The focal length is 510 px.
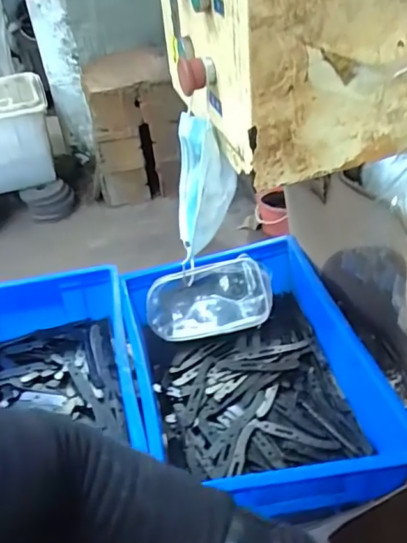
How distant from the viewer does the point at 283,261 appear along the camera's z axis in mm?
859

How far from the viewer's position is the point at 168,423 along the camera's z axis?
0.71 metres

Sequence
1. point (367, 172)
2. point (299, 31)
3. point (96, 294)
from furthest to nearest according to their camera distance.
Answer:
point (96, 294), point (367, 172), point (299, 31)

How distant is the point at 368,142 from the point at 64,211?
1834 mm

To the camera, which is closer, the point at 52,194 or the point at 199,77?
the point at 199,77

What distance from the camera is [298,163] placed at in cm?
47.5

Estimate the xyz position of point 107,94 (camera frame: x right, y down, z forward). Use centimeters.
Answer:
(-38.6, -71.0, 202.7)

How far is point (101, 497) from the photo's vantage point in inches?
11.66

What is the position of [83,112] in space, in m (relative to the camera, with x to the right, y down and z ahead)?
(-0.558, -0.740, 2.344)

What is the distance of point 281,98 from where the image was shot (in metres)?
0.43

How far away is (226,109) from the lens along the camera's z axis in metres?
0.51

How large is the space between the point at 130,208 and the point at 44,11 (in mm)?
835

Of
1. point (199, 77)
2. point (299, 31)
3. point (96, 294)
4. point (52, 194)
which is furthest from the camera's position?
point (52, 194)

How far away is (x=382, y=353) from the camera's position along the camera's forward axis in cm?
73.6

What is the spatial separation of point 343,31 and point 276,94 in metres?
0.07

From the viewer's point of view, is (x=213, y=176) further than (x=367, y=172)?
No

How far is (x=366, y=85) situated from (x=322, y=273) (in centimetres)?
36.4

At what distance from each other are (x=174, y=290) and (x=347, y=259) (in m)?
0.28

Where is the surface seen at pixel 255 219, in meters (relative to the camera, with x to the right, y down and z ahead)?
(0.205, -0.208, 1.999)

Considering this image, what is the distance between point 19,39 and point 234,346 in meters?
2.41

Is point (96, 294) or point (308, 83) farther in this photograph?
point (96, 294)

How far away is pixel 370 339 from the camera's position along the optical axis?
758 millimetres

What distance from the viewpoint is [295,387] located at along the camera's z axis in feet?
2.46
